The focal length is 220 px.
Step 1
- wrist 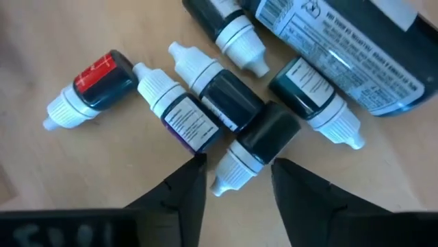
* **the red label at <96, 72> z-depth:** 0.10 metres
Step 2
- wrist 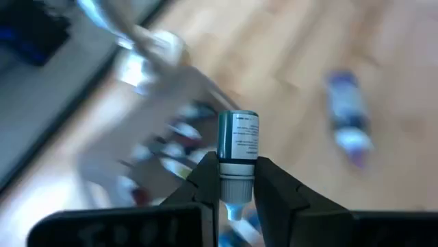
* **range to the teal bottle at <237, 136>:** 0.10 metres
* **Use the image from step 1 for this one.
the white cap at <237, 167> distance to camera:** 0.09 metres
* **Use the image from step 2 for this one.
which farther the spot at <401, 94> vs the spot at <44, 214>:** the spot at <44, 214>
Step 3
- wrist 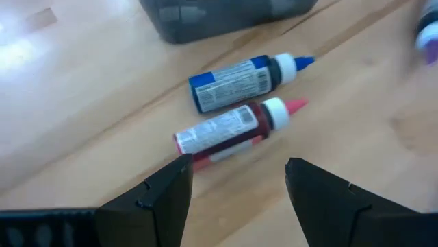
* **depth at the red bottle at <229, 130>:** 0.17 metres
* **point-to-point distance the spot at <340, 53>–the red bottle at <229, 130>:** 0.15 metres
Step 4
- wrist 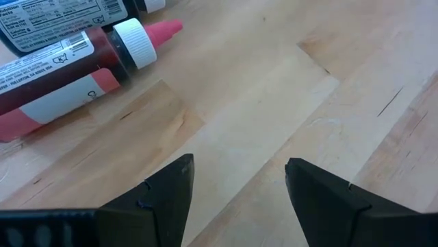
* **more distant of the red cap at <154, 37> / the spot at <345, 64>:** the spot at <345, 64>
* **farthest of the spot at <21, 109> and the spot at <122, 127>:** the spot at <122, 127>
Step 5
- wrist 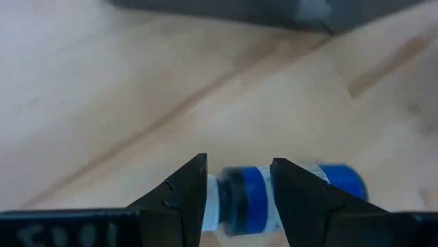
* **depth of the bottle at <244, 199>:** 0.11 metres
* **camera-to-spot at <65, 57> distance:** 0.12 metres
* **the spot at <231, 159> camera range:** 0.13 metres
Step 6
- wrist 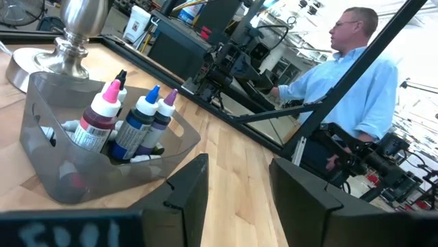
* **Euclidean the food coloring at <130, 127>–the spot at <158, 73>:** 0.38 metres
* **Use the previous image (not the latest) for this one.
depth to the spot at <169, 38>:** 0.13 metres
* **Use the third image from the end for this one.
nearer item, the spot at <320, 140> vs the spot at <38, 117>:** the spot at <38, 117>
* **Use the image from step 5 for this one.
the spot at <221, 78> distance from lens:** 0.13 metres
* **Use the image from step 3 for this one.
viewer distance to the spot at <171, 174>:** 0.08 metres
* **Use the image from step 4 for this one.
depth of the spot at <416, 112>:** 0.16 metres
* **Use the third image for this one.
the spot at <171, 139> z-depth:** 0.21 metres
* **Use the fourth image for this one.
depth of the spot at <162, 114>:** 0.14 metres
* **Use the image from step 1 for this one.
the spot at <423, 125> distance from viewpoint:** 0.11 metres
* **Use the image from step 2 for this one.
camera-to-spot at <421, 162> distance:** 0.24 metres
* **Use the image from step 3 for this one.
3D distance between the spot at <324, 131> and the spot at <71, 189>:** 0.24 metres
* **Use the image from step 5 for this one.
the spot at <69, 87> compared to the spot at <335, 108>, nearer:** the spot at <69, 87>
